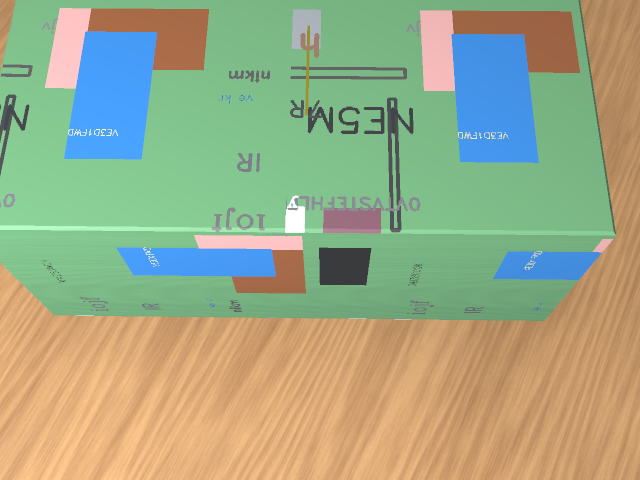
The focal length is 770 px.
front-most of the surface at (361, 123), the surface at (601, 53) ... The surface at (361, 123)
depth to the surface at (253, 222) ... 0.188 metres
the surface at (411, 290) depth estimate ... 0.224 metres
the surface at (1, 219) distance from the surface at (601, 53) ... 0.220 metres
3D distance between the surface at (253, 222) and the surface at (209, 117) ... 0.032 metres
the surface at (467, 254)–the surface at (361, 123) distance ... 0.043 metres
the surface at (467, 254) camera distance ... 0.199 metres
